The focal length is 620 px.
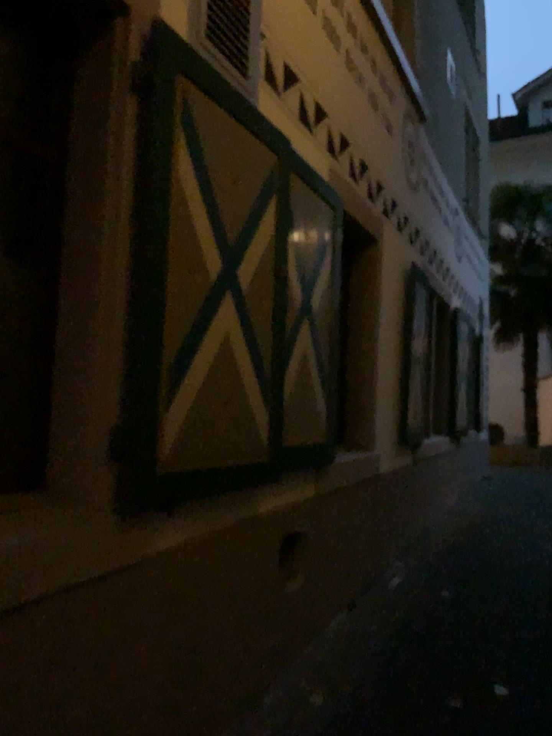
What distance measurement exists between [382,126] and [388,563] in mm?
3300

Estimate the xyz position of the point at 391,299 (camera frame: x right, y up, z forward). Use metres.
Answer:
(0.89, 0.47, 4.74)

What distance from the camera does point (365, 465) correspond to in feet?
13.9

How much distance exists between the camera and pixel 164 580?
6.72ft

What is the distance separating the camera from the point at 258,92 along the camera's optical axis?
2.72m

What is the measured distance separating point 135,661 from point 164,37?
1.97m

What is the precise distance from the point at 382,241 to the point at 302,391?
6.53 feet

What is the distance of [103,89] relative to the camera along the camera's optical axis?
1889mm

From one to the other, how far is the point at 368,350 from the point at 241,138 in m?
2.26

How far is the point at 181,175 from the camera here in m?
2.05

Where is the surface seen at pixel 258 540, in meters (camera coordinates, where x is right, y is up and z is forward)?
(-0.07, -0.80, 2.72)

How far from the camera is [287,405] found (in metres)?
2.80

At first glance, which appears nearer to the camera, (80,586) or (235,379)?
(80,586)

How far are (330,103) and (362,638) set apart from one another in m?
3.00

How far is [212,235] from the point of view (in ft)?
7.20

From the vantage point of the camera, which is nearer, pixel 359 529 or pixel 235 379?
pixel 235 379

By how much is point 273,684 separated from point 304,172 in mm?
2420

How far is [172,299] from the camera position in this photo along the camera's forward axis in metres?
2.03

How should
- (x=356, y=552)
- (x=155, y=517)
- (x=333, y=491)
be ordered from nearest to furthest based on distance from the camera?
(x=155, y=517)
(x=333, y=491)
(x=356, y=552)

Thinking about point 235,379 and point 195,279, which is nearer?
point 195,279

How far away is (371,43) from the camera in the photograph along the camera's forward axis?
4480 millimetres

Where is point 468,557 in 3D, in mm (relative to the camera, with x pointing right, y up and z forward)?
(1528, -1560, 4879)

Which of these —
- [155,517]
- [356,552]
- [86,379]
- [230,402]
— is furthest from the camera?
[356,552]
